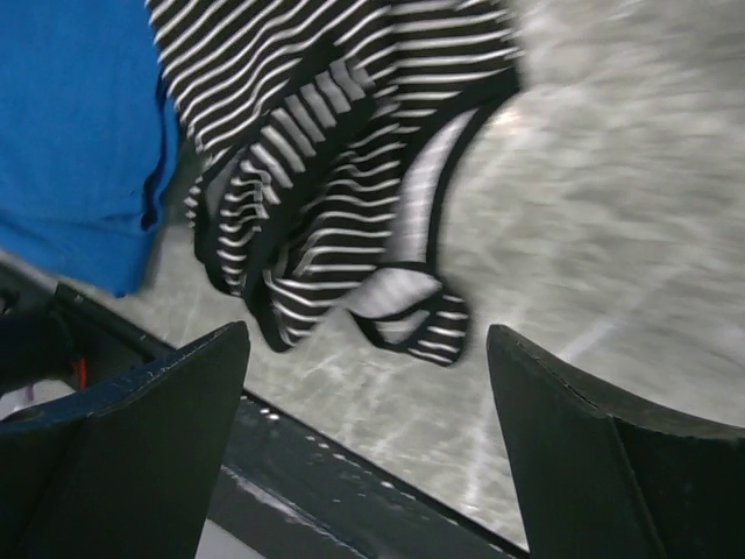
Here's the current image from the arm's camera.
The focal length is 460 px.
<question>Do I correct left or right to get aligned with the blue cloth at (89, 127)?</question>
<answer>Left.</answer>
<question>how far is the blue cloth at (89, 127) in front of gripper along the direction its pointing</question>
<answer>203 millimeters.</answer>
